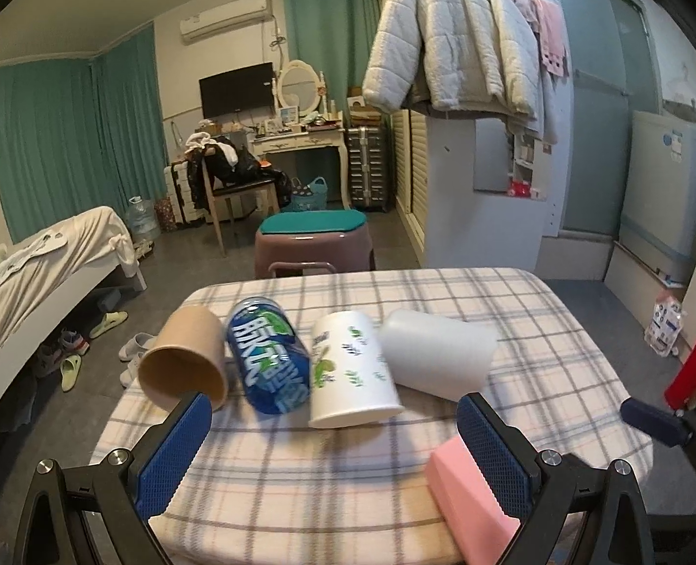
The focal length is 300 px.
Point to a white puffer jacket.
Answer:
(457, 44)

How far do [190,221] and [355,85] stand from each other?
6.367 ft

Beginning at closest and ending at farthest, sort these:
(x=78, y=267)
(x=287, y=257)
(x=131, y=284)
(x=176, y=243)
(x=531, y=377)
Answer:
(x=531, y=377), (x=287, y=257), (x=78, y=267), (x=131, y=284), (x=176, y=243)

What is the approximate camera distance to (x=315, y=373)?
0.213 meters

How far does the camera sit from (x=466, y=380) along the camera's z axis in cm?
21.3

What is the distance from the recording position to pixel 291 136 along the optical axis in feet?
6.885

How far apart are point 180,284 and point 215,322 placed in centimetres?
156.4

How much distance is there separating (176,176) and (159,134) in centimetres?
77.1

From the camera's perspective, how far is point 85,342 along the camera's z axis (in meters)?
1.059

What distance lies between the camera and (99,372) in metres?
0.941

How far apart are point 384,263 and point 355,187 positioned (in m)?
0.952

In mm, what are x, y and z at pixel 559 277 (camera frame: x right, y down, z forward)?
(1168, -57, 1358)

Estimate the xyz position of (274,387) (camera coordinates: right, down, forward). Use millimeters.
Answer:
(-57, 82, 220)

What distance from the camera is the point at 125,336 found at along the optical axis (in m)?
1.158

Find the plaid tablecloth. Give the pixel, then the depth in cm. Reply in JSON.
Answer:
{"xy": [353, 471], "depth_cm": 19.8}

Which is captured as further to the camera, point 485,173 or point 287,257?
point 485,173

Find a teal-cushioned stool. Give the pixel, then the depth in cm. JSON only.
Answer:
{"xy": [312, 244], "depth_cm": 76.2}

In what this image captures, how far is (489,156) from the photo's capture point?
124.8 centimetres

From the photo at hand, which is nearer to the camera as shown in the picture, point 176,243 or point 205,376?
point 205,376

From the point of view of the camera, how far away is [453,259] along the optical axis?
132.8 cm
